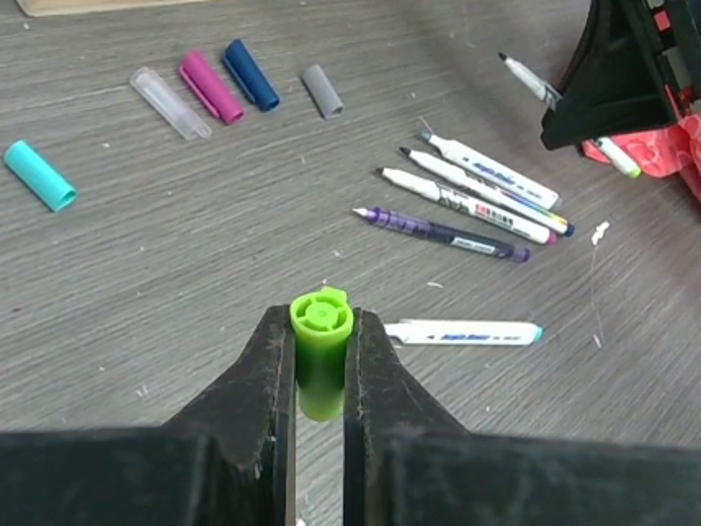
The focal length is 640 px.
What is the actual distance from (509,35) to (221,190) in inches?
12.59

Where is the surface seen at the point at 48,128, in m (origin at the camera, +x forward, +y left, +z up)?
(0.274, 0.133, 0.059)

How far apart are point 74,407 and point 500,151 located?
31.8 centimetres

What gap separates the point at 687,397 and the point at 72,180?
39.4 cm

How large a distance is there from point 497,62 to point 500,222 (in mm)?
160

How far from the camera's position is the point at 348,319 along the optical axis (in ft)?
0.414

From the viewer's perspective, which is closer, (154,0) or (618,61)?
(154,0)

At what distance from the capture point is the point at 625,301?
0.438 m

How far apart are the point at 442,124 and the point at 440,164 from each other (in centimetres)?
4.4

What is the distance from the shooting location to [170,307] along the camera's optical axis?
0.268 meters

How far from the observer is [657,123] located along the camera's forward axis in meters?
0.387

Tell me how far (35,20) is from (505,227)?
0.284m

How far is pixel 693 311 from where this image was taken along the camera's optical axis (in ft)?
1.566

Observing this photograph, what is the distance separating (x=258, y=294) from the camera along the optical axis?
29.3 centimetres

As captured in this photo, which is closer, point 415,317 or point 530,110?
point 415,317

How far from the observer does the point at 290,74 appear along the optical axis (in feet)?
1.205

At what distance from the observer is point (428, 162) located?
0.385m

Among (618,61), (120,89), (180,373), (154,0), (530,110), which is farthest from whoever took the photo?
(530,110)

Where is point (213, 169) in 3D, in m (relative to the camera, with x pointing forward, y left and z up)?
(0.310, 0.067, 0.046)

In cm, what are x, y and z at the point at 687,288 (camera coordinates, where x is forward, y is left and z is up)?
(48.6, -25.1, -1.9)

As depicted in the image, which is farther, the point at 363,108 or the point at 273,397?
the point at 363,108

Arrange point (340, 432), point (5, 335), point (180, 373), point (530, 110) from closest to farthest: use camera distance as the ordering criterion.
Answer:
point (340, 432)
point (5, 335)
point (180, 373)
point (530, 110)

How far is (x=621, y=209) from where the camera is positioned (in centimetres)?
48.8
